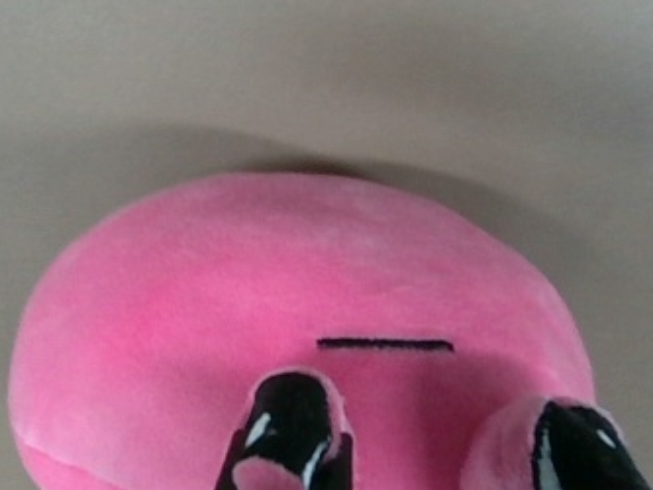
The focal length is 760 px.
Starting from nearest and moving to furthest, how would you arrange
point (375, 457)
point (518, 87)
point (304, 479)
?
point (304, 479) < point (375, 457) < point (518, 87)

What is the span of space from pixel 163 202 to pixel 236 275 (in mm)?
40

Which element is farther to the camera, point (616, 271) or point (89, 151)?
point (616, 271)

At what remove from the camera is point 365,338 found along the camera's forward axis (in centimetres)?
18.6

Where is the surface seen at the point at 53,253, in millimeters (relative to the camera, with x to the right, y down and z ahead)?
(-111, 3, 311)

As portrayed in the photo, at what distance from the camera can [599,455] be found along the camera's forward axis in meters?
0.140

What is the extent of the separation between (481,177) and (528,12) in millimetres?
65

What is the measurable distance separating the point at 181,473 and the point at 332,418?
0.049 meters

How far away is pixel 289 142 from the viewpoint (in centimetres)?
29.6

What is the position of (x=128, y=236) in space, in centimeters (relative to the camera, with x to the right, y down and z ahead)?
(-5.5, -0.3, 21.0)

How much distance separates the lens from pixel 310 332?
0.613 ft

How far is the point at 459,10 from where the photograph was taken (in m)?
0.280

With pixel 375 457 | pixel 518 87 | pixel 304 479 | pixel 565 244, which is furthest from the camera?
pixel 565 244

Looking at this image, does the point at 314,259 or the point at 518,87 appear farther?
the point at 518,87

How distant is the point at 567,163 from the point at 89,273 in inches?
7.50

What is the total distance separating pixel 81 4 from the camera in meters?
0.277

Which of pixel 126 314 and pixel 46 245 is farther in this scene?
pixel 46 245

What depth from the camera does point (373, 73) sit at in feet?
0.942

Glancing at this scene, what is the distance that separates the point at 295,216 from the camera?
0.668ft

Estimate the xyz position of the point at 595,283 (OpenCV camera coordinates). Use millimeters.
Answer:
(113, 16, 319)

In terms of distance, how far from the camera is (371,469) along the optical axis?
0.572ft

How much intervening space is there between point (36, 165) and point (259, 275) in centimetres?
14.6

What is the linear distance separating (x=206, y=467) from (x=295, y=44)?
0.165m
